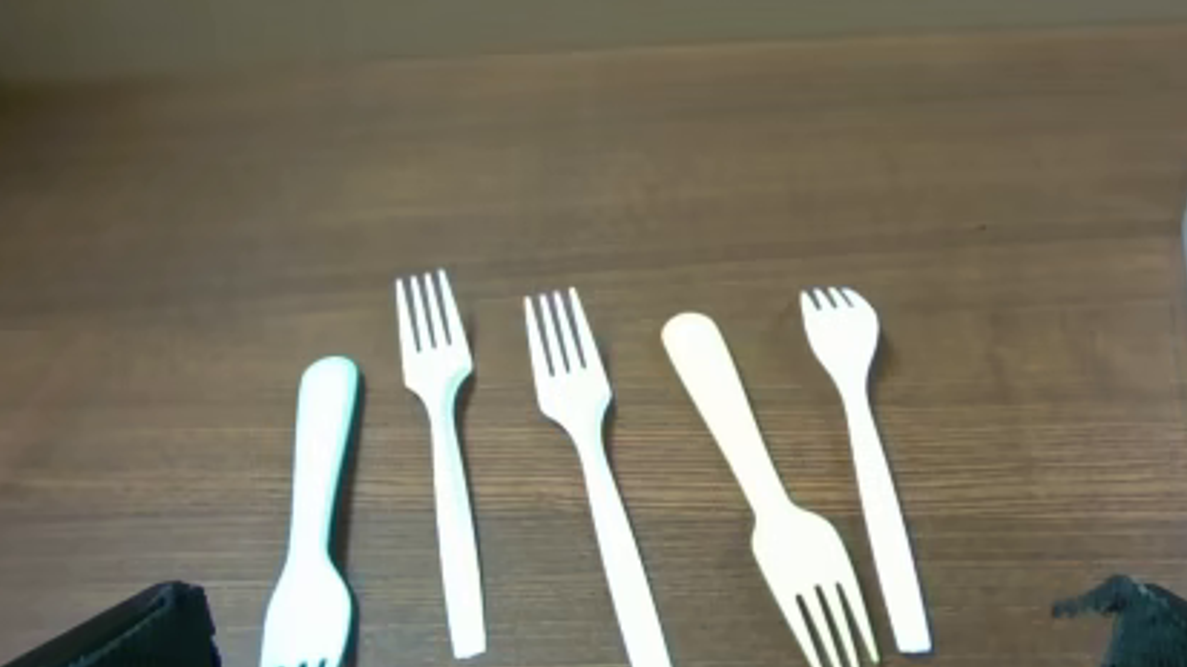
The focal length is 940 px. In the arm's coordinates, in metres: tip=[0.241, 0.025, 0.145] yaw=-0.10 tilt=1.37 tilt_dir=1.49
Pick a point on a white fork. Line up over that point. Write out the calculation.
White fork: pixel (438, 355)
Going straight down, the gripper lands: below the image
Gap right in the image ≈ -0.105 m
Gap up in the image ≈ 0.228 m
Image right, in the arm's axes = (cos(yaw), sin(yaw)) = (cos(-0.10), sin(-0.10)) = (0.995, -0.100)
Image up, in the arm's axes = (-sin(yaw), cos(yaw)) = (0.100, 0.995)
Move = gap right × image right + gap up × image up = -0.105 × (0.995, -0.100) + 0.228 × (0.100, 0.995) = (-0.082, 0.237) m
New position = tip + move = (0.241, 0.025) + (-0.082, 0.237) = (0.159, 0.262) m
Length of the move = √((-0.082)² + 0.237²) = 0.251 m
Lined up before the move (within 0.02 m)? 0.251 ≥ 0.02, so no
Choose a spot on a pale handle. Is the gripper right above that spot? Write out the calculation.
Pale handle: pixel (694, 337)
Going straight down, the gripper lands: below the image
Gap right in the image ≈ -0.002 m
Gap up in the image ≈ 0.230 m
Image right, in the arm's axes = (cos(yaw), sin(yaw)) = (cos(-0.10), sin(-0.10)) = (0.995, -0.100)
Image up, in the arm's axes = (-sin(yaw), cos(yaw)) = (0.100, 0.995)
Move = gap right × image right + gap up × image up = -0.002 × (0.995, -0.100) + 0.230 × (0.100, 0.995) = (0.021, 0.229) m
New position = tip + move = (0.241, 0.025) + (0.021, 0.229) = (0.262, 0.254) m
Length of the move = √(0.021² + 0.229²) = 0.230 m
Lined up (within 0.02 m)? 0.230 ≥ 0.02, so no
